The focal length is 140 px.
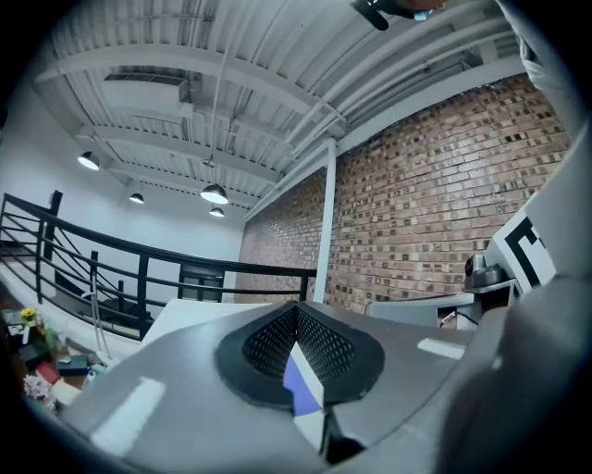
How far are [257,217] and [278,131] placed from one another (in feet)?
9.681

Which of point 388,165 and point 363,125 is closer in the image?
point 388,165

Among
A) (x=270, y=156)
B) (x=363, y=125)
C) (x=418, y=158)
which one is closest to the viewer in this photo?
(x=418, y=158)

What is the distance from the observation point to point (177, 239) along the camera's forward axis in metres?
4.271

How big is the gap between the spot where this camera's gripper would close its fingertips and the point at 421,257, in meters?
0.996

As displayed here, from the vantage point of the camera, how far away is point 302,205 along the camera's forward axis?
2.123 m

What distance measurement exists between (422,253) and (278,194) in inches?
114.70

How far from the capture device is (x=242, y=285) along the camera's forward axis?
447.1 cm

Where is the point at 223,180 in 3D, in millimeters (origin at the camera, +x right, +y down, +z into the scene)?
(-2223, -1634, 3798)

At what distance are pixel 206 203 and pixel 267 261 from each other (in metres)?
4.047

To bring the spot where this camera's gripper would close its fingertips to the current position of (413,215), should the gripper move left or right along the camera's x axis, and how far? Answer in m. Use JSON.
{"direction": "right", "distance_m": 0.800}

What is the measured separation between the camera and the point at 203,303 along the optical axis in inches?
25.31

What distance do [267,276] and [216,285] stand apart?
14.465 feet

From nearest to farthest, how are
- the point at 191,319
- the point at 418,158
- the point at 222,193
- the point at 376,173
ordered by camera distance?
1. the point at 191,319
2. the point at 418,158
3. the point at 376,173
4. the point at 222,193

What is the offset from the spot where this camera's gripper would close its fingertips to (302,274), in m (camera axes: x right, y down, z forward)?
(0.051, 0.354, 1.264)

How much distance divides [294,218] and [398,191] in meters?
1.586

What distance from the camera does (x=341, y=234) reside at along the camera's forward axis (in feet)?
4.416

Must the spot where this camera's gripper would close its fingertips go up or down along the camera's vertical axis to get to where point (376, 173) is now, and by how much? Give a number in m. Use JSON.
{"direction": "up", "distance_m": 0.601}

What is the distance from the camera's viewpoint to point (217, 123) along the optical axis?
175.7 cm

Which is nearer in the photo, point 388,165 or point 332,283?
point 388,165

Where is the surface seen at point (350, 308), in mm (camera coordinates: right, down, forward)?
(453, 639, 1071)

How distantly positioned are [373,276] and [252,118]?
2506 millimetres

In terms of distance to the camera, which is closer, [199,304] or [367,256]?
[199,304]

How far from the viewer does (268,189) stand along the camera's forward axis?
4.139 metres

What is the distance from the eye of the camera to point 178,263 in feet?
2.812

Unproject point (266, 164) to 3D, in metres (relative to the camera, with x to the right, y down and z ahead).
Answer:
(-0.676, -1.568, 2.919)

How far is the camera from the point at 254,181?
381.5 centimetres
